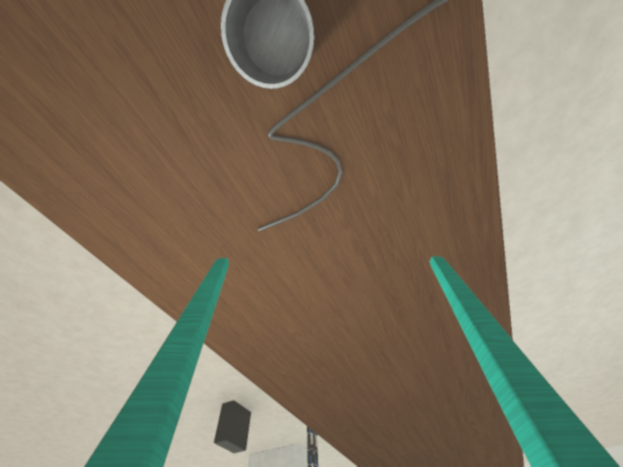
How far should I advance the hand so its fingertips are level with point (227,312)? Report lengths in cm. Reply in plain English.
The approach-axis offset between the TCP and point (227,312) is 21.8 cm.
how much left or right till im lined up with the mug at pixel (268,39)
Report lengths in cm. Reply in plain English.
To line the gripper up with the mug at pixel (268,39), it needs to move 5.0 cm left.
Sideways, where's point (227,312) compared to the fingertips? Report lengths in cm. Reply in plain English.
Centering the tool tip on point (227,312) calls for a sideways translation of 16.4 cm left.
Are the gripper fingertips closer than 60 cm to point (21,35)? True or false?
true
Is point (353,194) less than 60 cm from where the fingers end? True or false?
true
